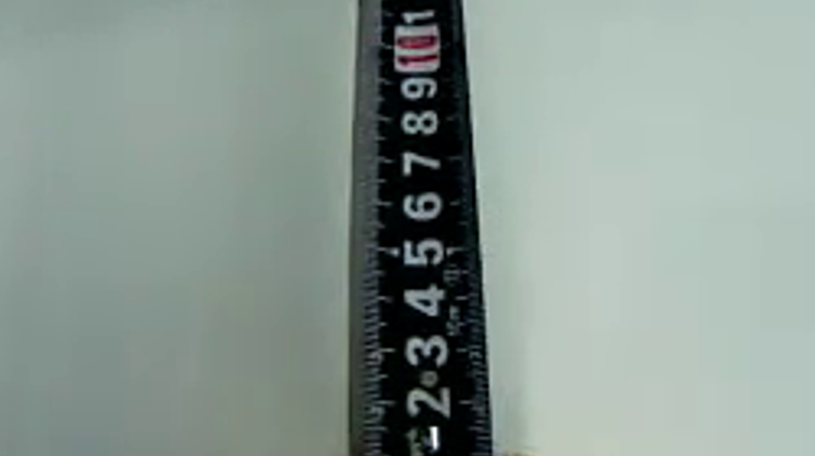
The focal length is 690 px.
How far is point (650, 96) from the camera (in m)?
0.167
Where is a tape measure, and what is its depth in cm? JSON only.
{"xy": [425, 415], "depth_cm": 11.3}
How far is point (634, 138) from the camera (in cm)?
16.1
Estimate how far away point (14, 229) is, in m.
0.154
